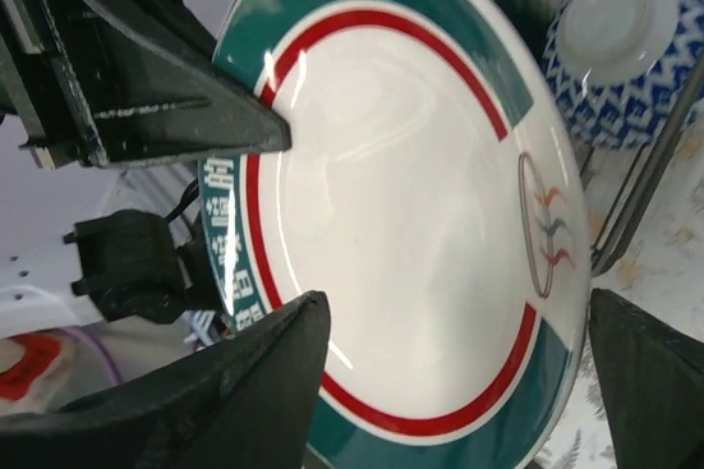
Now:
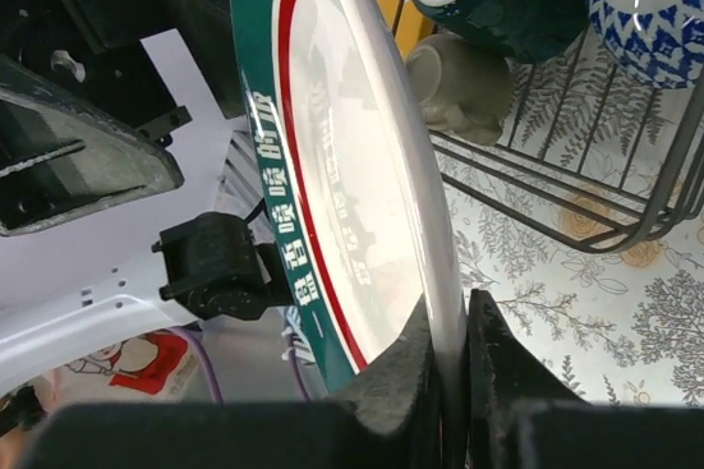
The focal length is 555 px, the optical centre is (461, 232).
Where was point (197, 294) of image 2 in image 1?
[114, 293]
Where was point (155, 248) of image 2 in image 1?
[67, 239]
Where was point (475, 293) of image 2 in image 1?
moved
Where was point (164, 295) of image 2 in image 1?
[76, 291]
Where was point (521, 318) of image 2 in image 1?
[451, 336]
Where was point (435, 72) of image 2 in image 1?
hidden
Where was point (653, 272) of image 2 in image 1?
hidden
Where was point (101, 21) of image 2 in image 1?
moved
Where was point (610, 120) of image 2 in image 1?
hidden
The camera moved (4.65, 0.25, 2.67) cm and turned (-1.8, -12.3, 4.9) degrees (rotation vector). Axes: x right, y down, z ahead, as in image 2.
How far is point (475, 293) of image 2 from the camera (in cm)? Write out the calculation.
In image 1: it moved, so can't triangulate
Depth by eye: about 13.8 cm
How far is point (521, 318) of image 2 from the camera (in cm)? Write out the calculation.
In image 1: (451, 336)
Lens distortion: small
Without the rotation = (451, 336) rotated by (1.8, 12.3, -4.9) degrees = (580, 315)
Shift in x = 580 - 521 = 59 px
Pixels from centre = 580 - 461 = 119 px
Depth = (focal length * move right - pixels from centre * move ahead) / shift = (555 * 4.65 - 119 * 2.67) / 59 = (2580.75 - 317.73) / 59 = 2263.02 / 59 = 38.4 cm
